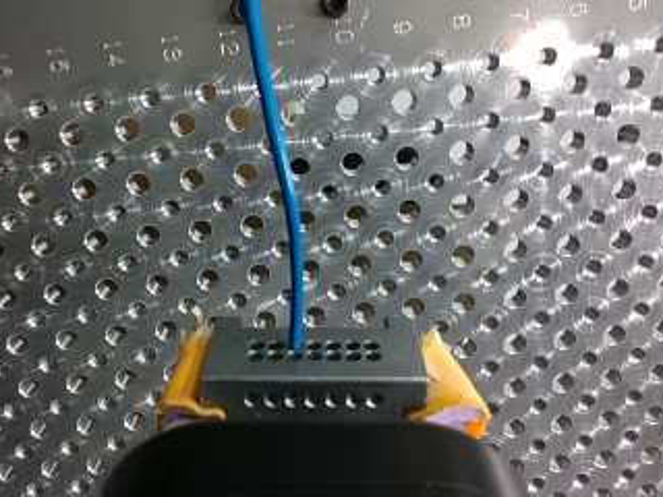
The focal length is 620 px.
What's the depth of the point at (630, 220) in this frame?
~24.4 cm
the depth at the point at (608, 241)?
~24.6 cm
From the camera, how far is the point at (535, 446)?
~27.6 cm
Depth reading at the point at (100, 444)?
~26.3 cm
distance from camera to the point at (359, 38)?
~21.9 cm
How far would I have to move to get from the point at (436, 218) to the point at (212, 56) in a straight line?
~10.1 cm
